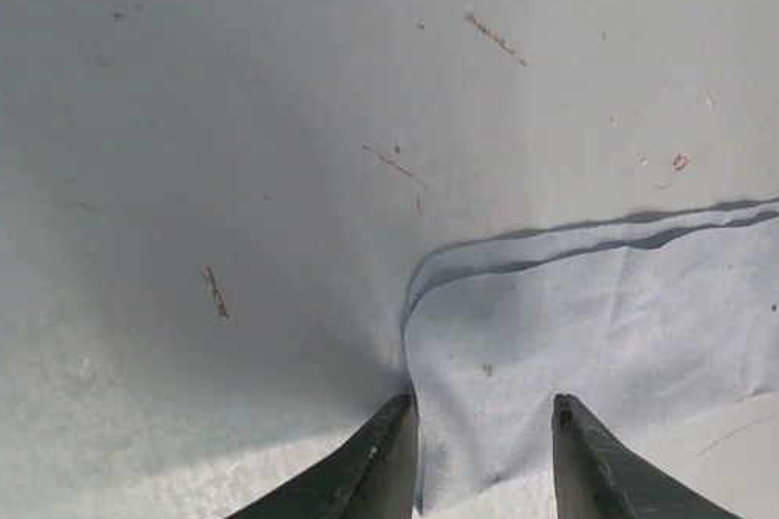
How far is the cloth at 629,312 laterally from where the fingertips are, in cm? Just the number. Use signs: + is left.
-3.8
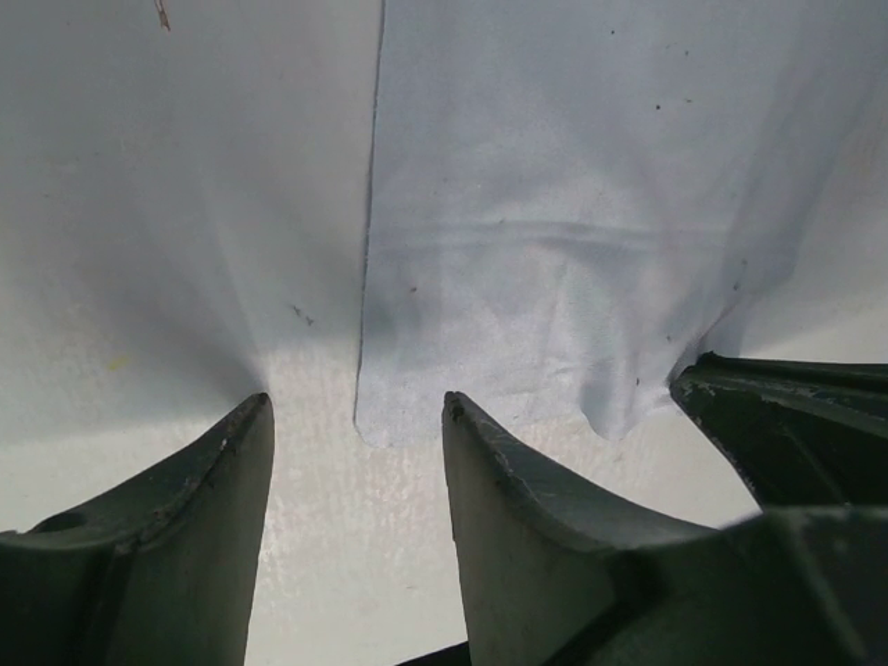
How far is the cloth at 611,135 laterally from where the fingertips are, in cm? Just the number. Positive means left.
-6.1
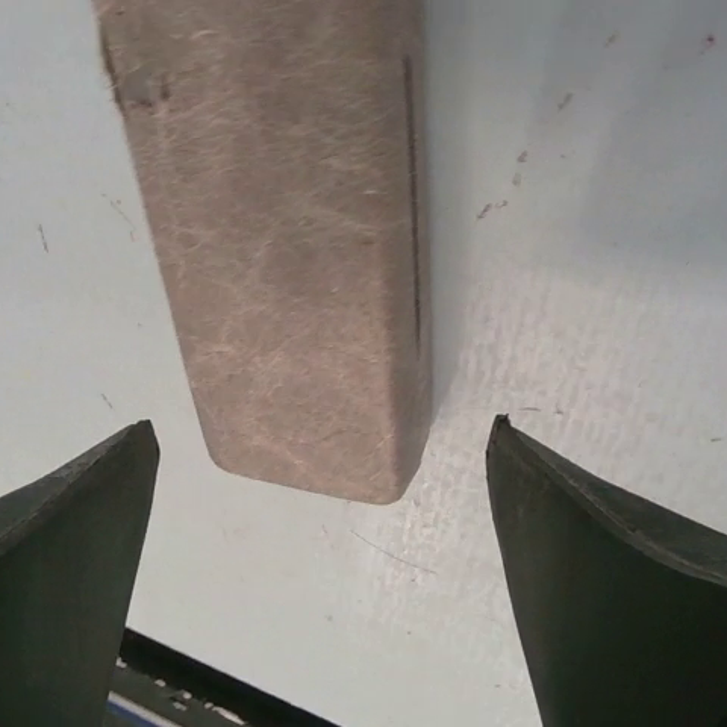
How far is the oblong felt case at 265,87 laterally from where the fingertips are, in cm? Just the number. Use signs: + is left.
1.1
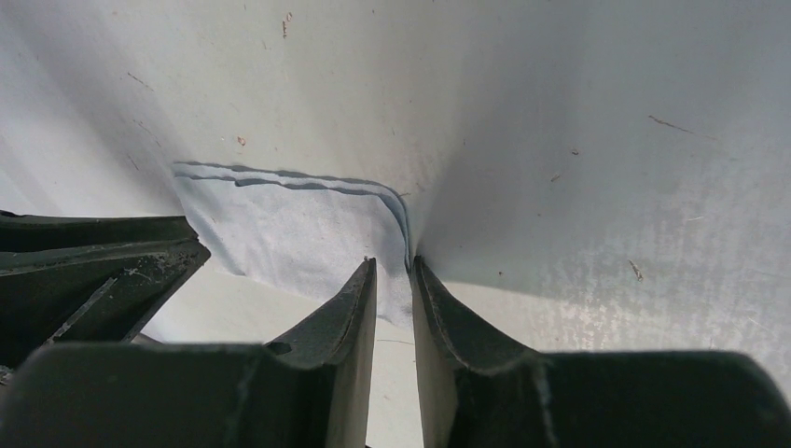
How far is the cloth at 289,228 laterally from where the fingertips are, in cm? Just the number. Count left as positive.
4.7
